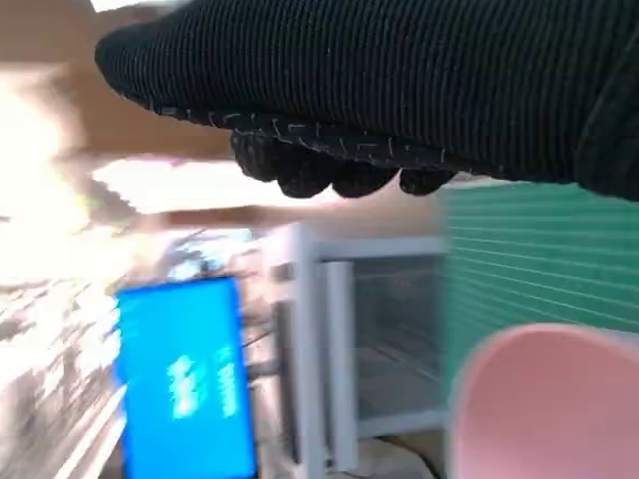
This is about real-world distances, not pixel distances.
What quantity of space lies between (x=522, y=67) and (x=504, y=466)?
21.7cm

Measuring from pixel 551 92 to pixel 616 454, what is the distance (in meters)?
0.200

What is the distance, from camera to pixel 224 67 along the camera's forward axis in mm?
68

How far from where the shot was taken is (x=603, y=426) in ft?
0.633

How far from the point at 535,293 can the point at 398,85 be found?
0.986 ft

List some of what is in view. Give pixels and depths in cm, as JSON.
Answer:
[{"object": "glove", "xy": [416, 76], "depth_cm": 6.0}]

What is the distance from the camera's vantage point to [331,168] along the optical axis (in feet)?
0.373

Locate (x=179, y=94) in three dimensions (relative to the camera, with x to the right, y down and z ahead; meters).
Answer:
(-0.023, -0.024, 0.072)

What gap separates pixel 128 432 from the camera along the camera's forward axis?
2.744ft

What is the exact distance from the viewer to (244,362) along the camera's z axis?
89.9cm

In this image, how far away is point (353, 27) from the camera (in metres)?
0.061

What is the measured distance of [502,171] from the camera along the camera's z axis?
2.42 inches

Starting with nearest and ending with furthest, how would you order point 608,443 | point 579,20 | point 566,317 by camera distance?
1. point 579,20
2. point 608,443
3. point 566,317

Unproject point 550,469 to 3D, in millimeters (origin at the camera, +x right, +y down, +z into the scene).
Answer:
(105, 105, 205)

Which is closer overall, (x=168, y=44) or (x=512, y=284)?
(x=168, y=44)

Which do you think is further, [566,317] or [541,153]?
[566,317]

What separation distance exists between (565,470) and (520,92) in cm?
20.9

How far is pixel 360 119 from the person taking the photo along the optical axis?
0.214 ft
